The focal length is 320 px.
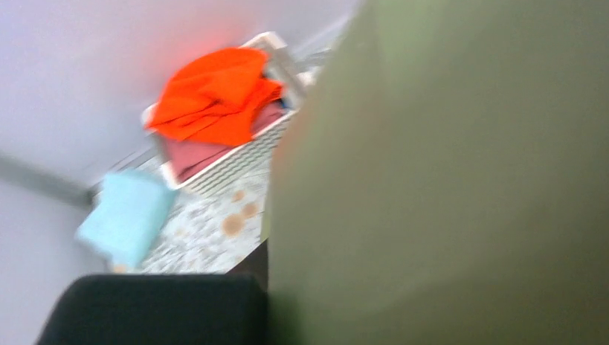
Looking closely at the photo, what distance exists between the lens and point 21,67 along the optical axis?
469mm

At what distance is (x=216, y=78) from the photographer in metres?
0.53

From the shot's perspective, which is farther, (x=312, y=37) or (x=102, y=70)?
(x=312, y=37)

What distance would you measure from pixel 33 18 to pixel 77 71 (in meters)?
0.09

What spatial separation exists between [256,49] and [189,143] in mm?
228

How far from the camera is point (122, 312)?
3.1 centimetres

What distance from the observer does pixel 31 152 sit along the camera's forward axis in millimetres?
575

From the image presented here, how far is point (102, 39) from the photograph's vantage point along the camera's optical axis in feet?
1.63

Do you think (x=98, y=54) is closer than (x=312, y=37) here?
Yes

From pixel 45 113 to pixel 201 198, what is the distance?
11.58 inches

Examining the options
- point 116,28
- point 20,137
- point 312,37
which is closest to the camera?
point 116,28

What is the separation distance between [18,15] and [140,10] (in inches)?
5.89

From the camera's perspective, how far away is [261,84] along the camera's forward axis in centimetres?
56.5

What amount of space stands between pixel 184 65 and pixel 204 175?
0.22 metres

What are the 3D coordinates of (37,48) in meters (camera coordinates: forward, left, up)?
(0.462, 0.391, 0.181)

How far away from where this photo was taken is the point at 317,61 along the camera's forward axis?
26.59 inches

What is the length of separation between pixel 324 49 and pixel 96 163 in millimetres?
542

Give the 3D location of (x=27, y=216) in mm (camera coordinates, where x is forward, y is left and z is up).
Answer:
(552, 485, -78)

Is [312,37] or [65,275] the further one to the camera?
[312,37]

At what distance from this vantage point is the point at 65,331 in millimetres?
30

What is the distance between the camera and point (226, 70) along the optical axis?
0.55 m

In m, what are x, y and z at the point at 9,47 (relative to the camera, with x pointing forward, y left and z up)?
(0.445, 0.415, 0.176)

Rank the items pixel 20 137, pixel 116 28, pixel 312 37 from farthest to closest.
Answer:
1. pixel 312 37
2. pixel 20 137
3. pixel 116 28
